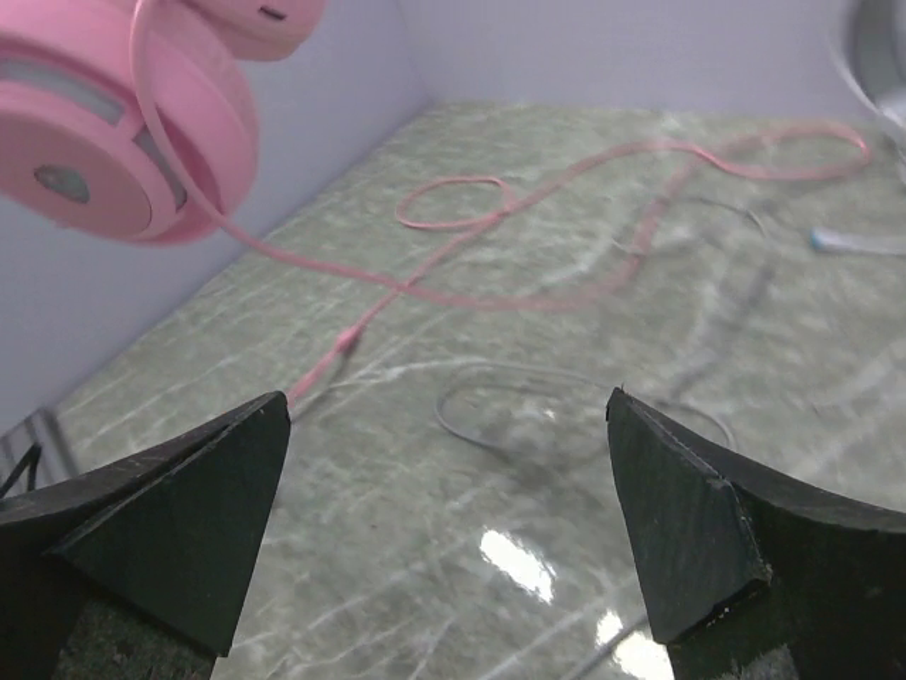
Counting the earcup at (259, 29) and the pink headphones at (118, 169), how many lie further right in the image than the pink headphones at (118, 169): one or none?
one
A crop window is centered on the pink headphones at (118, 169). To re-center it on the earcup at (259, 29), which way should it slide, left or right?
right
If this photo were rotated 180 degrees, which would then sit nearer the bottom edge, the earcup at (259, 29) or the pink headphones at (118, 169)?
the earcup
